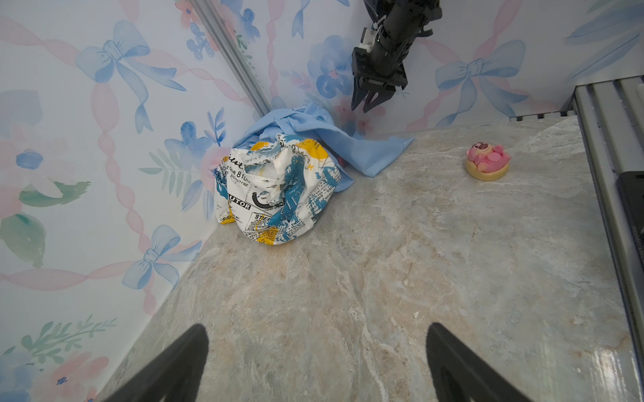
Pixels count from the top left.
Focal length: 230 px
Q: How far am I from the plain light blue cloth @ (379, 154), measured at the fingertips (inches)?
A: Approx. 17 inches
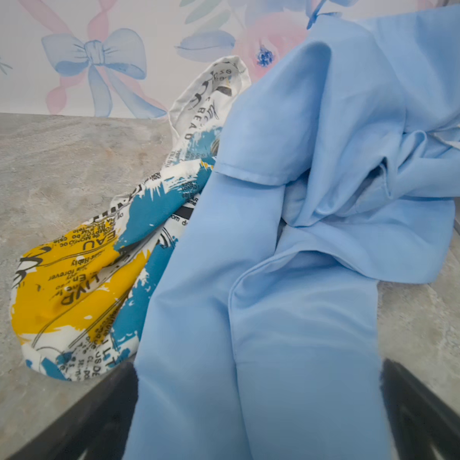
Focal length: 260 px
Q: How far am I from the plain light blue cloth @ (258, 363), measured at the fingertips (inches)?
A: Approx. 2 inches
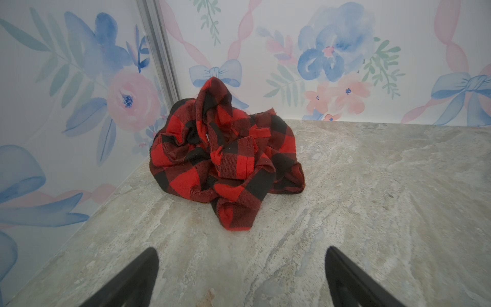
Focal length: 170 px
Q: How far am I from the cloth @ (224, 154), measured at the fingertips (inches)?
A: Approx. 6 inches
